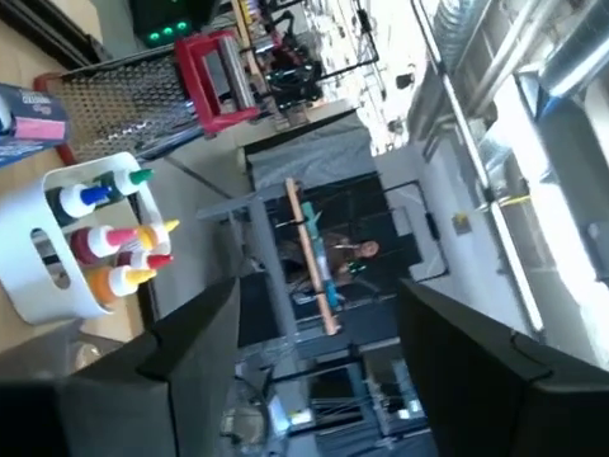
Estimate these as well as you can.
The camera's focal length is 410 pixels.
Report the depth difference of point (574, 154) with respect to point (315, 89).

-1.26 meters

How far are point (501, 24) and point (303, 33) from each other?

1.60 meters

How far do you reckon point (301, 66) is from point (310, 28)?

0.35 meters

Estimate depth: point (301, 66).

3.69 meters

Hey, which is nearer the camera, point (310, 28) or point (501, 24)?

point (501, 24)

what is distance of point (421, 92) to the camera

4.06 meters

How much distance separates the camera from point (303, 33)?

3.67 meters

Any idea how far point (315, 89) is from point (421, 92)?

1.04 meters

